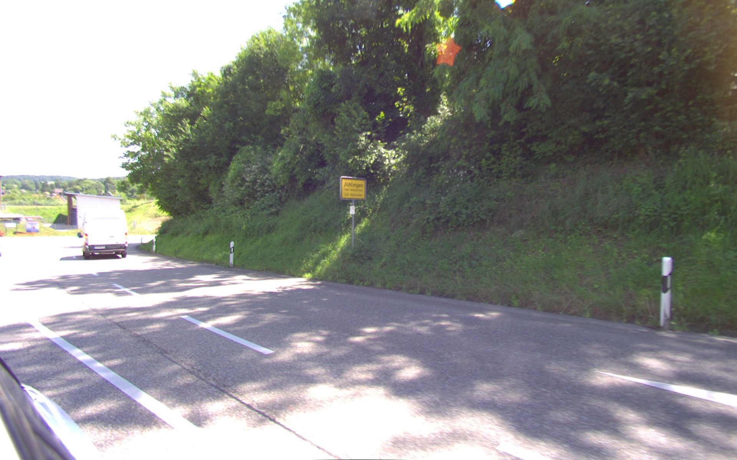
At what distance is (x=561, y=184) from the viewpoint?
9485mm

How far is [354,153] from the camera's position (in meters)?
14.4

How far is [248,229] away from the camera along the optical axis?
19401mm

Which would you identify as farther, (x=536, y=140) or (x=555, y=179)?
(x=536, y=140)

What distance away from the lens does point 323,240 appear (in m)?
13.8

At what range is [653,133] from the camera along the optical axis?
8.52 metres

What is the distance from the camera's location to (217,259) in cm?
1742

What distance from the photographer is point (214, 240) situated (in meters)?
21.9

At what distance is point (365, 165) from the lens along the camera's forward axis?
46.7ft

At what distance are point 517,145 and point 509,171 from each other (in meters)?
0.74

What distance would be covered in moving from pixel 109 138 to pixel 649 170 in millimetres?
42347

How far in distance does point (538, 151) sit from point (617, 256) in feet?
12.8

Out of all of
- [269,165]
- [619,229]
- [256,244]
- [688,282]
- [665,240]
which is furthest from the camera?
[269,165]

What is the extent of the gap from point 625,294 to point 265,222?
49.2 feet

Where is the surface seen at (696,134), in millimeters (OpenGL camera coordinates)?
(7239, 1984, -8303)

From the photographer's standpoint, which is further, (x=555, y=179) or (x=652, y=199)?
(x=555, y=179)

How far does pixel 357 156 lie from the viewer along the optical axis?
552 inches

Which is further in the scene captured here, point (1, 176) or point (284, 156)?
point (1, 176)

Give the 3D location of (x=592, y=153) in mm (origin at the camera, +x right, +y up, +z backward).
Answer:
(5980, 1899, -9983)

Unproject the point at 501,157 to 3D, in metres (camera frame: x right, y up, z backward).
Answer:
(4.17, 2.08, -11.51)

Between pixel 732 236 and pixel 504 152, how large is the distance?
551 cm

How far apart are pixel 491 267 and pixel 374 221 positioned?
5.44 metres

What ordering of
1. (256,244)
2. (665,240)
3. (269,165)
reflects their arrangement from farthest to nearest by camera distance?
(269,165) → (256,244) → (665,240)
